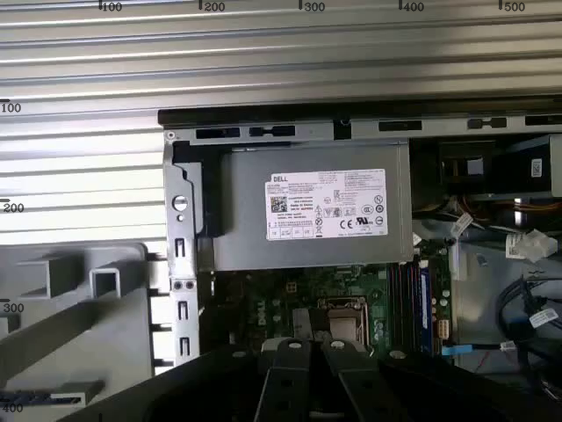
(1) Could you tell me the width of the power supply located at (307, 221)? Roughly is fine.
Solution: approximately 8 centimetres
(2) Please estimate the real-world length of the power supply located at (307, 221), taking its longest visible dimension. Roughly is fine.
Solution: approximately 12 centimetres
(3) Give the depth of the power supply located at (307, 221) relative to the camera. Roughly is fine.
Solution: approximately 22 centimetres
